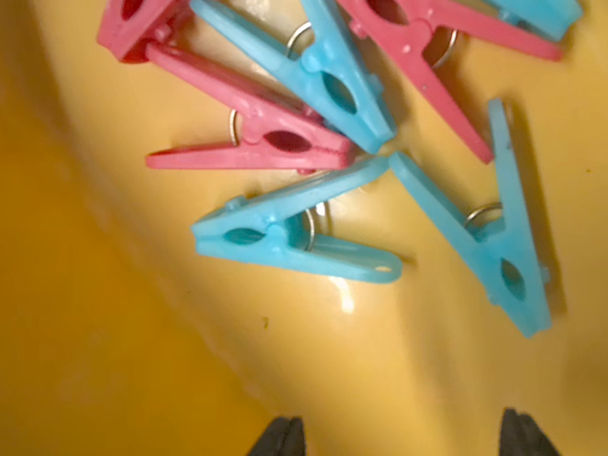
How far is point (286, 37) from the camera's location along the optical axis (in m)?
0.12

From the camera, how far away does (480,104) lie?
108mm

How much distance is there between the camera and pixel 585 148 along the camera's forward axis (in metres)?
0.10

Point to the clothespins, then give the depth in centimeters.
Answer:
[324,52], 10.6 centimeters

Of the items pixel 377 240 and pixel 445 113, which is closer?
pixel 445 113

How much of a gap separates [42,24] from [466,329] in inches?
5.52

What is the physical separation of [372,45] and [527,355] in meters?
0.09

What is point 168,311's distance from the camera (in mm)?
156

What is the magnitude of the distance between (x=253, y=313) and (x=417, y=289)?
2.04 inches

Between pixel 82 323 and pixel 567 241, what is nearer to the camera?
pixel 567 241

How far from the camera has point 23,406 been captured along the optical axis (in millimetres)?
121

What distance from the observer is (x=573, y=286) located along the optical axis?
0.379 ft

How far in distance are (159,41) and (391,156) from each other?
64 mm

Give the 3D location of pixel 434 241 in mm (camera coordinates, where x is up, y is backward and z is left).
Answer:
(-3, -124, -36)

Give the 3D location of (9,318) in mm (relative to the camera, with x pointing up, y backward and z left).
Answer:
(-18, -128, 66)

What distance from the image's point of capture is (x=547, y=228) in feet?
0.37

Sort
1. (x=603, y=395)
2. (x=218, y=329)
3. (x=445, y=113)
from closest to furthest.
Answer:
(x=445, y=113) → (x=603, y=395) → (x=218, y=329)

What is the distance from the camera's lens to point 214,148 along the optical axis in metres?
0.12
